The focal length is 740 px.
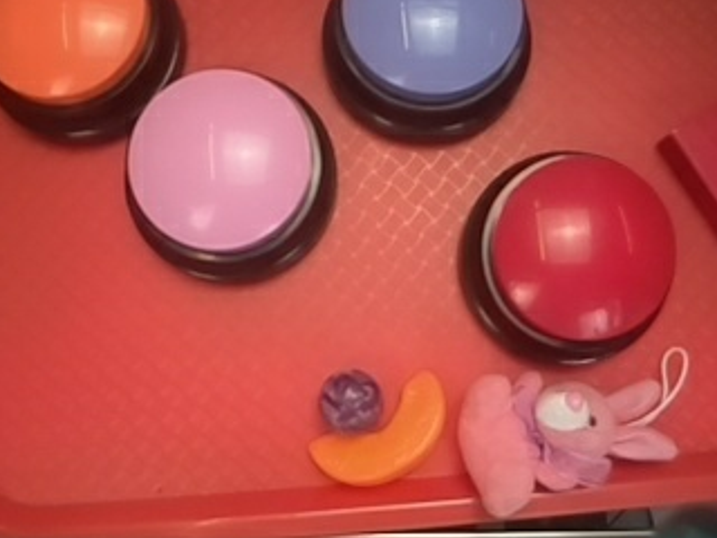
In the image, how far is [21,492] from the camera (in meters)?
0.297

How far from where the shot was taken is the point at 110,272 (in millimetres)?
311

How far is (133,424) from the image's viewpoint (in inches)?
11.90

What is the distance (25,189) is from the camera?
317 mm

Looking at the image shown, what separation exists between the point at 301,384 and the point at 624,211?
144 mm

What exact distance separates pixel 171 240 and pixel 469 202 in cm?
12.3

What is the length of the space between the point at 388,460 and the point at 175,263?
0.116m

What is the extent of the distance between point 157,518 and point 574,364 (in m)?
0.179

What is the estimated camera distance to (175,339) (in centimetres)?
30.7

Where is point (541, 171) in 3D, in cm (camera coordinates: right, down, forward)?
(7.0, -3.8, 28.8)

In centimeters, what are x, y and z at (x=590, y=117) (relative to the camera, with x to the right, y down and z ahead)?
(9.9, -6.5, 32.2)

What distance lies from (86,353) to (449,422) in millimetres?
153

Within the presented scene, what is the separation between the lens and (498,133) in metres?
0.320

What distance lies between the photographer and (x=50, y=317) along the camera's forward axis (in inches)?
12.15

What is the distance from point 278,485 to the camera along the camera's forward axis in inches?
11.70

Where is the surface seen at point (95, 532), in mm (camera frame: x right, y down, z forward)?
(-104, 103, 282)

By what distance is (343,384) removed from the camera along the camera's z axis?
0.934 ft

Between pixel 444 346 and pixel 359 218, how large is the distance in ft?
0.210
